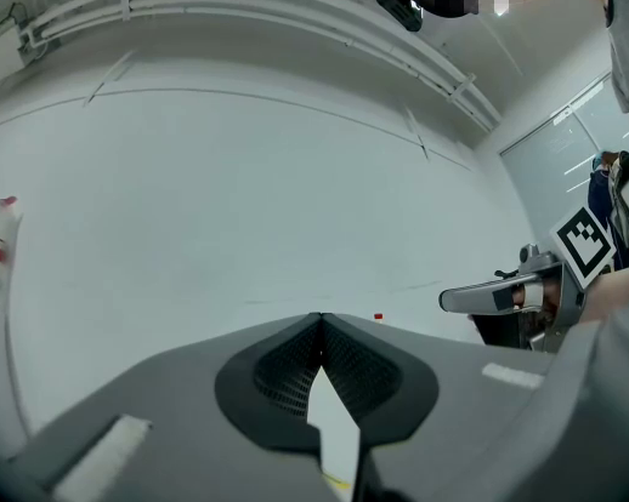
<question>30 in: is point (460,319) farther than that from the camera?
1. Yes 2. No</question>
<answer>1</answer>
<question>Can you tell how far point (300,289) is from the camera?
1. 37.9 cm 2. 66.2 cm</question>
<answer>2</answer>
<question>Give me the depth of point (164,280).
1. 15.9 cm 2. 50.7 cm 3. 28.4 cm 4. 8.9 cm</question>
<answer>2</answer>
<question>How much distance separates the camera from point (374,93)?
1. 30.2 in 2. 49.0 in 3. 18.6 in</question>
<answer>2</answer>
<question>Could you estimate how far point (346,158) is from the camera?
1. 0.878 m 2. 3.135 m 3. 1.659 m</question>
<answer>1</answer>
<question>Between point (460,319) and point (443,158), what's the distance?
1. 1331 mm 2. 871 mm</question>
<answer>1</answer>
